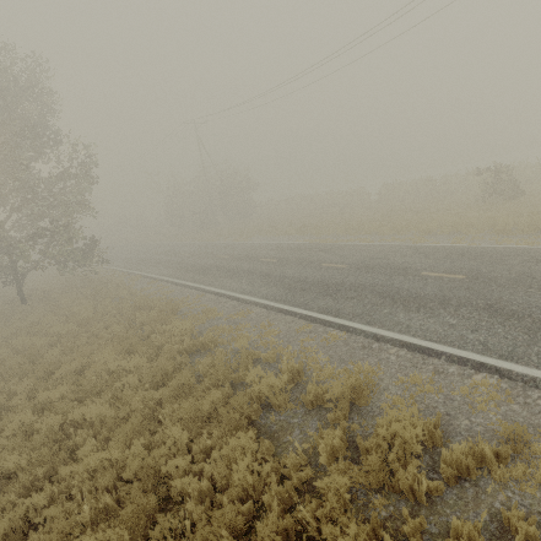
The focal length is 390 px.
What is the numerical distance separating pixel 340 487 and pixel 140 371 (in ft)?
22.6

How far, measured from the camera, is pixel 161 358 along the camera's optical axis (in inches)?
426

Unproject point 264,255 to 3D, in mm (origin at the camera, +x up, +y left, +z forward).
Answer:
(810, 249, 21241)

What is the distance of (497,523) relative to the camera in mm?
4235

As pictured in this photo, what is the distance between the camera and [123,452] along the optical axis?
286 inches

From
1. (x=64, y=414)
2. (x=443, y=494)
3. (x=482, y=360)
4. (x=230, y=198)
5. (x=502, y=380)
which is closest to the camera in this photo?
(x=443, y=494)

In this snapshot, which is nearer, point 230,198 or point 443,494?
point 443,494

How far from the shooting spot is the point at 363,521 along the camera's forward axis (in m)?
4.86

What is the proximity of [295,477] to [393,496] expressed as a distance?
1.39 metres

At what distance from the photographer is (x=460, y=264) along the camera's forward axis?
12056mm

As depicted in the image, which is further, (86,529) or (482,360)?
(482,360)

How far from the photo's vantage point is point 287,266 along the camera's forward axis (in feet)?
57.2

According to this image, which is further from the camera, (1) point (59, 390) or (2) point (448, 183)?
(2) point (448, 183)

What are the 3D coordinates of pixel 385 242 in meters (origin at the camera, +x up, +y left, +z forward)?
(1.39, -5.68, 18.70)

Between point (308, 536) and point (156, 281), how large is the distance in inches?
742

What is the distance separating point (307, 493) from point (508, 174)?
2109cm

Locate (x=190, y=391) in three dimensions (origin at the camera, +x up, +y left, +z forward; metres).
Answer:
(-2.73, 1.75, 9.11)

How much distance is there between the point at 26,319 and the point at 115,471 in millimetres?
15159

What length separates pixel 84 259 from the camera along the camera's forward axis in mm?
24665

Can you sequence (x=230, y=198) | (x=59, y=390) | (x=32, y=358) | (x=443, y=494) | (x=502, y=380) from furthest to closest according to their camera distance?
(x=230, y=198)
(x=32, y=358)
(x=59, y=390)
(x=502, y=380)
(x=443, y=494)

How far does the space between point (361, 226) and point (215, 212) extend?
34462 mm
